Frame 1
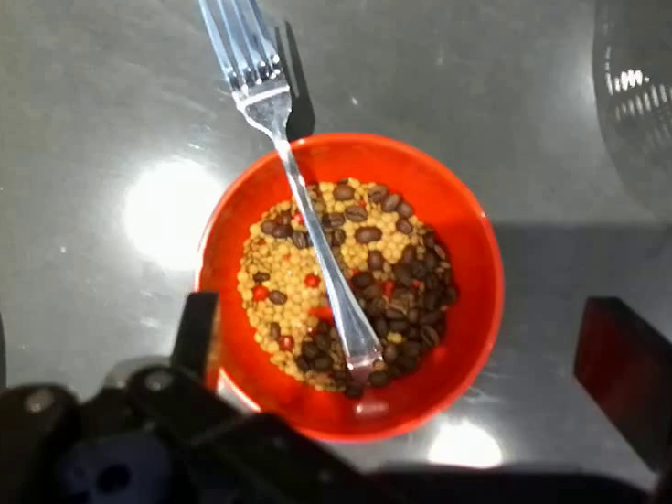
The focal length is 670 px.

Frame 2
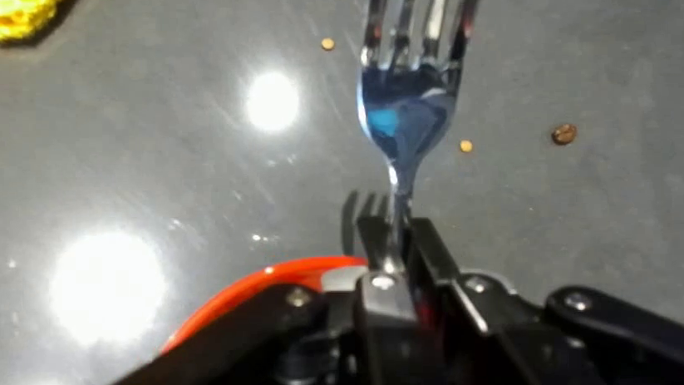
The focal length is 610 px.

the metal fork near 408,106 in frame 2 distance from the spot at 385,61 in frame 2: 13 mm
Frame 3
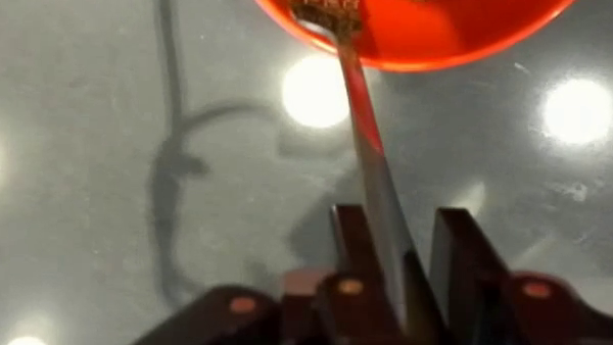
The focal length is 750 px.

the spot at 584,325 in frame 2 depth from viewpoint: 118 mm
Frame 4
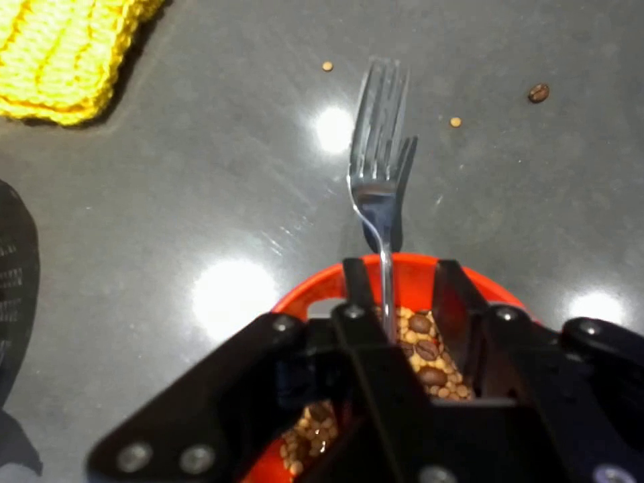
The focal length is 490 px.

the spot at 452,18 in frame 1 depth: 356 mm
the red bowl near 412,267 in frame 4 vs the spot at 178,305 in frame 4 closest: the red bowl near 412,267 in frame 4
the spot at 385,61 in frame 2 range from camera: 150 mm
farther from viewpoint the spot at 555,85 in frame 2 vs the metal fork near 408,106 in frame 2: the spot at 555,85 in frame 2
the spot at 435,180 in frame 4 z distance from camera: 269 mm
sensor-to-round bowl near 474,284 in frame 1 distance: 325 mm
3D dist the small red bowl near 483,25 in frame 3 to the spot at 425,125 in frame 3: 70 mm
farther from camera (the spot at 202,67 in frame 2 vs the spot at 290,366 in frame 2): the spot at 202,67 in frame 2
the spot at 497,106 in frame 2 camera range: 298 mm
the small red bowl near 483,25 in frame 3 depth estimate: 274 mm
